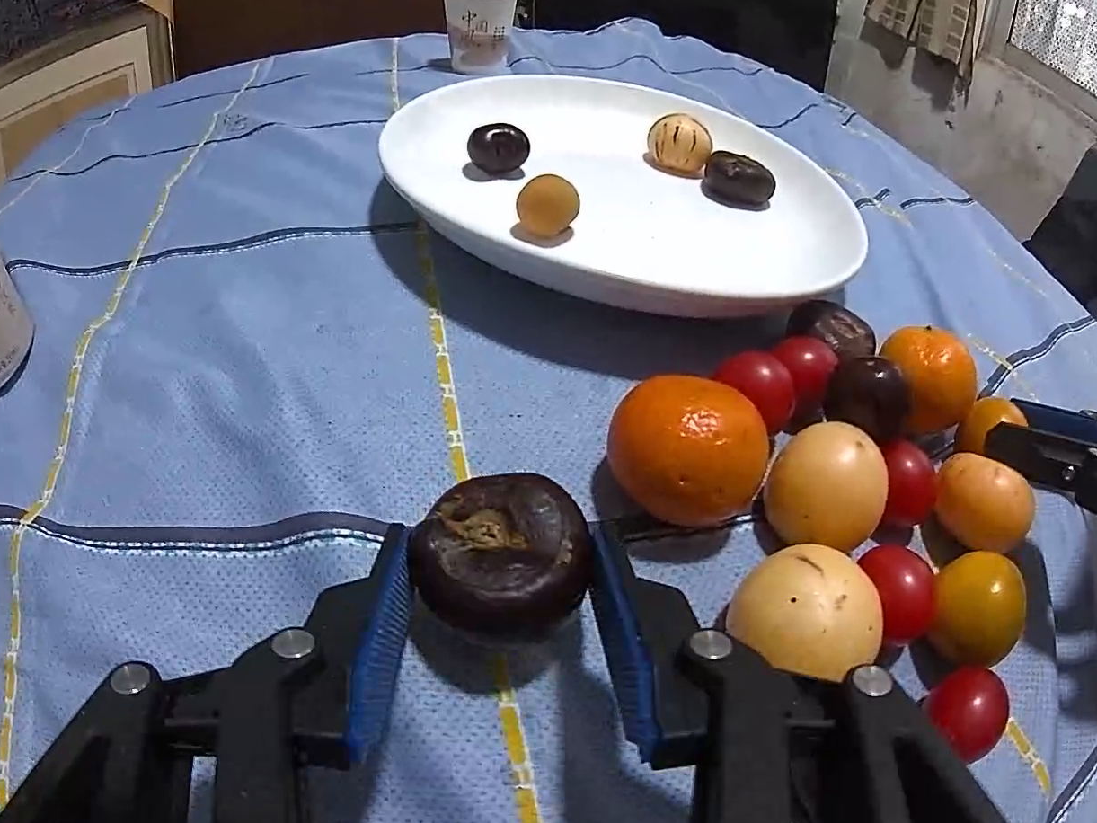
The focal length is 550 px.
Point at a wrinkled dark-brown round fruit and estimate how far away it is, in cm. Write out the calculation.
Location: (501, 563)
Endpoints: (500, 475), (500, 639)
Apparent size = 639 - 475 = 164 px
Actual size ≈ 3.6 cm
Depth = focal length · actual size / apparent size = 550 · 3.6 / 164 = 12.1 cm
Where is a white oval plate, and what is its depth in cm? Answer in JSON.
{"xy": [733, 262], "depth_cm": 24.0}
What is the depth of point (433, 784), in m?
0.104
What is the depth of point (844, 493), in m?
0.131
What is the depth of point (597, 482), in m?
0.167
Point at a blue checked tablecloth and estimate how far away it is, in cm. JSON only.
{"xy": [221, 370], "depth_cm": 18.7}
